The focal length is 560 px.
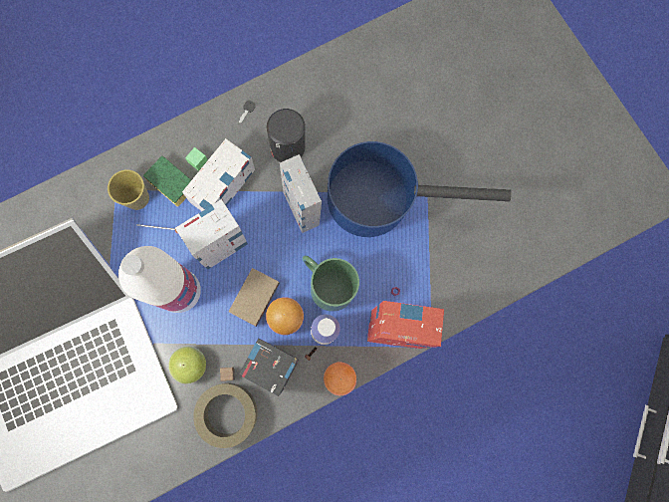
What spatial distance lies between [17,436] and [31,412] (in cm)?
4.9

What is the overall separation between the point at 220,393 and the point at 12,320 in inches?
16.13

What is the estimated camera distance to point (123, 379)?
1049mm

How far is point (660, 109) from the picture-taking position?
2.133m

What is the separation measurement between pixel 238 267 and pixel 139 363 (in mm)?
265

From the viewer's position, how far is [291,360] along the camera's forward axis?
2.972 feet

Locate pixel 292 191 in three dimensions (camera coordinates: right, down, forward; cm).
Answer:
(-7.5, -10.4, 97.5)

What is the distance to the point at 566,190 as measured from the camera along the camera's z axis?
1.180 m

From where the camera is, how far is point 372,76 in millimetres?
1208

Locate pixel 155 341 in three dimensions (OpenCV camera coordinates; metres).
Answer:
(-0.351, 0.177, 1.077)

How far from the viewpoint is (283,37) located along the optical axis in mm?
2118

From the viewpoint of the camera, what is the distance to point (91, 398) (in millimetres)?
1039

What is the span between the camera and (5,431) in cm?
101.9

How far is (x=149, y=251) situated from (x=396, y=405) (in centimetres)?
124.8
